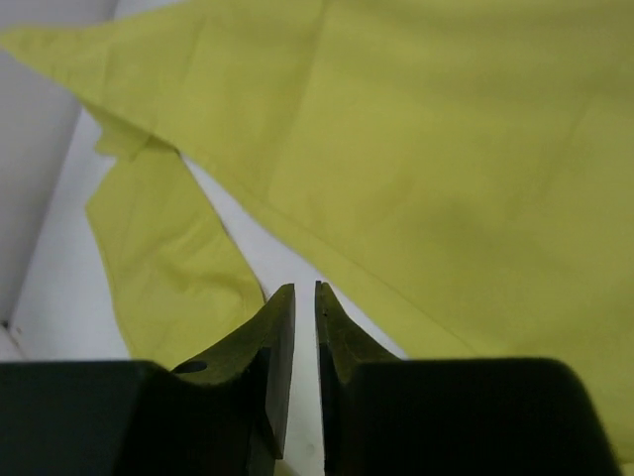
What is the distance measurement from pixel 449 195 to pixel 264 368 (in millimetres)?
197

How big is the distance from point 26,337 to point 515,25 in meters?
0.744

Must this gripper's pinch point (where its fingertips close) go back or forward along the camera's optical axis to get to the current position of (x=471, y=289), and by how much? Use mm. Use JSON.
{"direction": "forward", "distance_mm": 77}

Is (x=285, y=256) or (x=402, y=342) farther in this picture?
(x=285, y=256)

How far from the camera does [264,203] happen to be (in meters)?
0.338

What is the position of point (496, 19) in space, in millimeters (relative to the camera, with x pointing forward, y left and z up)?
(252, -116, 144)

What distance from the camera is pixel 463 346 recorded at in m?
0.223

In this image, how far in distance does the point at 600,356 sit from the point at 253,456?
7.50 inches

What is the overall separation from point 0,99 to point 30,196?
0.155m

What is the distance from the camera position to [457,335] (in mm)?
226

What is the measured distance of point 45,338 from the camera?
0.562 m

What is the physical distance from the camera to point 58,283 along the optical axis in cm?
57.2

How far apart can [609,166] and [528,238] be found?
0.053 metres

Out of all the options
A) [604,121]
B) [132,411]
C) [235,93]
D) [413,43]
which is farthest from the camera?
[235,93]

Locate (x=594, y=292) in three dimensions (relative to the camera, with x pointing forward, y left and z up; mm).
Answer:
(193, -138, -26)

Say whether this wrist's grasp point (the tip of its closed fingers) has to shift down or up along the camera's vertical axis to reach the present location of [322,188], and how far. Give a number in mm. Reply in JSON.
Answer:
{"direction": "up", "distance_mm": 59}

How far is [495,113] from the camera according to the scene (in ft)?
0.786

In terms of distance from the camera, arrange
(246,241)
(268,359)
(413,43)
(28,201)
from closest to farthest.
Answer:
(268,359) → (413,43) → (246,241) → (28,201)

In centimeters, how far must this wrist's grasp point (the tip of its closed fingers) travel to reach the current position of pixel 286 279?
16.4

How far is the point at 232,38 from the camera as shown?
0.412 metres

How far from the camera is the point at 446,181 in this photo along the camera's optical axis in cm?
24.7

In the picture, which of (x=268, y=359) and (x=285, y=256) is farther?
(x=285, y=256)

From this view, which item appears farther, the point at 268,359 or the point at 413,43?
the point at 413,43

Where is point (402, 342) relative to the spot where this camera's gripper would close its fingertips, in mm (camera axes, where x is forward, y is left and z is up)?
(93, -57, -44)

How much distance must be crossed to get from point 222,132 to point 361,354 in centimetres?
35.7

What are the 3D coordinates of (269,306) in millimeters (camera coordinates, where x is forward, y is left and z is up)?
(117, 15, -20)

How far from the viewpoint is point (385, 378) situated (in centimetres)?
3.3
